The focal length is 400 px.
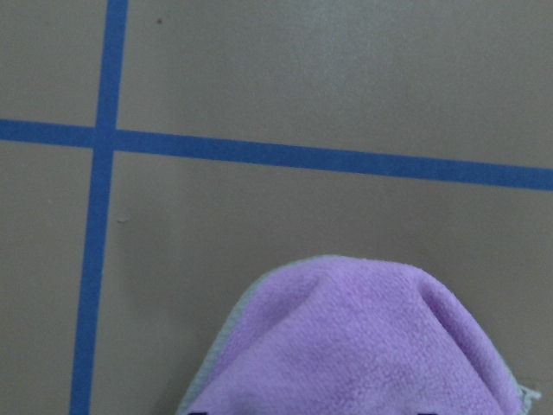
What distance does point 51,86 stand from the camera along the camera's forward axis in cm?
19.0

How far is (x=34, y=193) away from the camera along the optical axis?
19.1 cm

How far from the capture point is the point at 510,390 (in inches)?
6.97

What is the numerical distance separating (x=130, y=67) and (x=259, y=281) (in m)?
0.12

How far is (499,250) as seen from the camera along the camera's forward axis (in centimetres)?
18.3

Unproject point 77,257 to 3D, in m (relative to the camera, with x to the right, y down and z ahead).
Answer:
(-0.096, 0.024, 0.191)

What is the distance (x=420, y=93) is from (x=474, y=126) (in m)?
0.03

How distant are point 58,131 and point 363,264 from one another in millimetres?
154

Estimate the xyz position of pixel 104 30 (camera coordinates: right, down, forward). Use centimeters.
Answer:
(-8.2, -8.3, 18.8)

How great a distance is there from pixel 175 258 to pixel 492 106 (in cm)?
16.2

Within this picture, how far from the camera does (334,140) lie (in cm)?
18.5

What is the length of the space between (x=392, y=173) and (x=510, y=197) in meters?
0.06

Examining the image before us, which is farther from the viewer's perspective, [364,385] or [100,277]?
[100,277]

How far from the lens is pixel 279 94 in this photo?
18.5cm

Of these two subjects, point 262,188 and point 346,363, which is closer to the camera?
point 346,363

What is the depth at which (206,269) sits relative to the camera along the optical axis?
189 mm

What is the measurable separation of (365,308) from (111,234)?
12.2 cm

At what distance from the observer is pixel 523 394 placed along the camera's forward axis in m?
0.18

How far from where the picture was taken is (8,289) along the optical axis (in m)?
0.19

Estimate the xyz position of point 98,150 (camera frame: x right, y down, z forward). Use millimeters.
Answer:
(-85, -26, 190)
